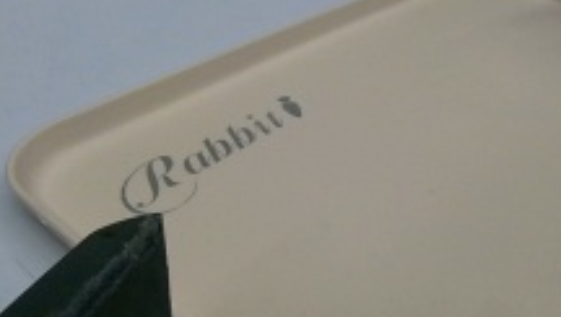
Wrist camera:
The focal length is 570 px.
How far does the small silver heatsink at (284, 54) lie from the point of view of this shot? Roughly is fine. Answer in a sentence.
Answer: I can't spot any small silver heatsink.
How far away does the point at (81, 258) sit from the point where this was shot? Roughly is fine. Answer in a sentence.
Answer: That's 83 mm.
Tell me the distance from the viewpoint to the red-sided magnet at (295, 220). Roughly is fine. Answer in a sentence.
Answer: I can't find the red-sided magnet in this picture.
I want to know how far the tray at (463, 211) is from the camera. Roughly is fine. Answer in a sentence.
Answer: The tray at (463, 211) sits about 222 mm away.
